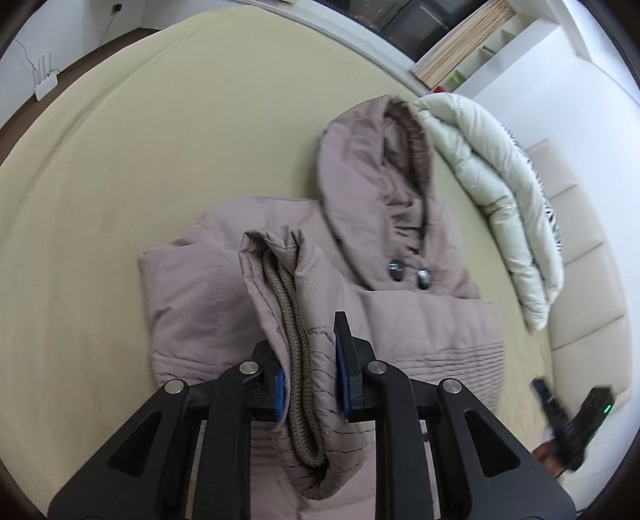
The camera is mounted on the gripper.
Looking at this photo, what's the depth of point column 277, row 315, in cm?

10.2 centimeters.

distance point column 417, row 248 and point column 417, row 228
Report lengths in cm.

3.4 centimeters

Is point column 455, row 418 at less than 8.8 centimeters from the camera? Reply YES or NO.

YES

